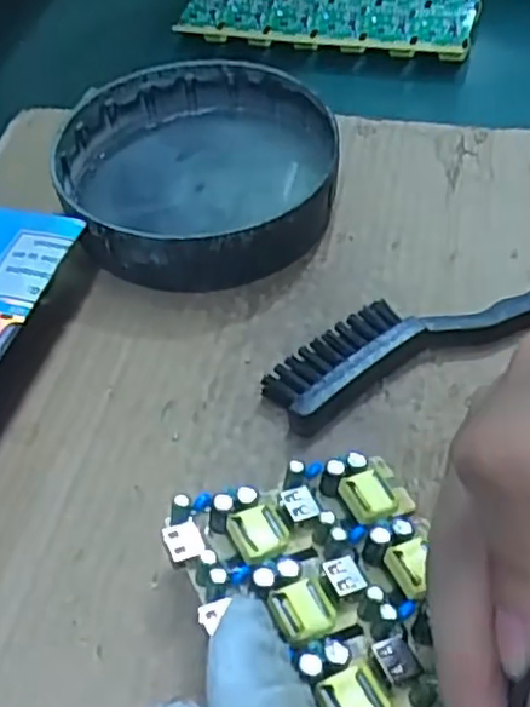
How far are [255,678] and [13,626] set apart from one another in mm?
105

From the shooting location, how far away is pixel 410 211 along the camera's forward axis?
0.376 meters

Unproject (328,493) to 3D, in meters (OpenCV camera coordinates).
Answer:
(0.023, 0.050, 0.272)

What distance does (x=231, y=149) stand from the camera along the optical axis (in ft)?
1.339

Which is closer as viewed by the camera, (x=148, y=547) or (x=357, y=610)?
(x=357, y=610)

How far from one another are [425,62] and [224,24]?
127mm

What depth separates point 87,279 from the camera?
0.362 metres

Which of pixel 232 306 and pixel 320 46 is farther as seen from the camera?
pixel 320 46

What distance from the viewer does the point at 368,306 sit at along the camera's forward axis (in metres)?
0.328

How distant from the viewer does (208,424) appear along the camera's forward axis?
30.5cm

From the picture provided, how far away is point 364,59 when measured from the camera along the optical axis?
1.534ft

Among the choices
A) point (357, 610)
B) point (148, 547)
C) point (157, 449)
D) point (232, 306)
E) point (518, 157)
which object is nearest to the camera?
point (357, 610)

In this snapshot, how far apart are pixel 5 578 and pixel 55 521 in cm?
2.6

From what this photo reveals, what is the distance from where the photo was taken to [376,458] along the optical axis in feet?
0.943

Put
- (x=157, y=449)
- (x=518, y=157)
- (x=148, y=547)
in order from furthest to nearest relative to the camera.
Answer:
(x=518, y=157), (x=157, y=449), (x=148, y=547)

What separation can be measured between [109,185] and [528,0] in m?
0.303

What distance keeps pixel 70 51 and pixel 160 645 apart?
0.418 m

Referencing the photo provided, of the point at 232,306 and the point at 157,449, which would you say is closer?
the point at 157,449

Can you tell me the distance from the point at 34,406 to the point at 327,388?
119 millimetres

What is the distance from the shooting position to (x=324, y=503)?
27.0 cm

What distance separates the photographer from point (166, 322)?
343 mm

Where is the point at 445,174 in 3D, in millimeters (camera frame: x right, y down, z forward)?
(91, -89, 393)

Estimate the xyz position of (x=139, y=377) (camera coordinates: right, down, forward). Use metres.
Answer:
(-0.052, 0.010, 0.320)
